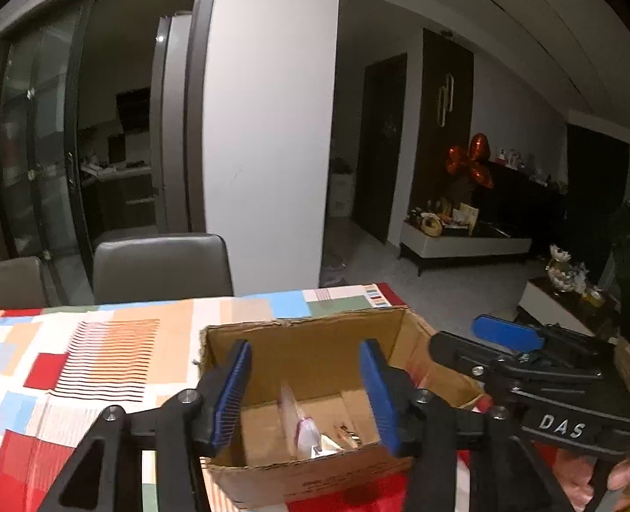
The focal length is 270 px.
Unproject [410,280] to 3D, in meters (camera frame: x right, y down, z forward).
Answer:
(0.819, 0.201, 2.208)

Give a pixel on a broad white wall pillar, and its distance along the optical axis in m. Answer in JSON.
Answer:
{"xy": [270, 144], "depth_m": 1.157}

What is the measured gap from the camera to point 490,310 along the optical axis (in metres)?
1.86

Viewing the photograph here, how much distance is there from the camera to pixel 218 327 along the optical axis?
0.24 m

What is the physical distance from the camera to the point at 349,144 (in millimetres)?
3404

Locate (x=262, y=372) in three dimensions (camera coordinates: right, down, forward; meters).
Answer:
(-0.059, 0.133, 0.284)

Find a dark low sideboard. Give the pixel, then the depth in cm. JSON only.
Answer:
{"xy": [463, 241], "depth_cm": 224.8}

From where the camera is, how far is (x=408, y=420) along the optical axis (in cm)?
7.0

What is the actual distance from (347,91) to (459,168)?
6.141 ft

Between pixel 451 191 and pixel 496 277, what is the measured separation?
1027 mm

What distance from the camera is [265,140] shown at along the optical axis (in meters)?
1.14

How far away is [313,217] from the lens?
137.9 cm

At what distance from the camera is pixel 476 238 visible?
229.3cm

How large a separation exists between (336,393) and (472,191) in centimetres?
269.9

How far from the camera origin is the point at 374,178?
300.1 cm

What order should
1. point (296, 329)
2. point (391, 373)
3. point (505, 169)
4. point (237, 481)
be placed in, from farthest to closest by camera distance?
1. point (505, 169)
2. point (296, 329)
3. point (237, 481)
4. point (391, 373)

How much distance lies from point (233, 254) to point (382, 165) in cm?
212.1

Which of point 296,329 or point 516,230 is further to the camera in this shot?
point 516,230

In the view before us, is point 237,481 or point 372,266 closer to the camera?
point 237,481
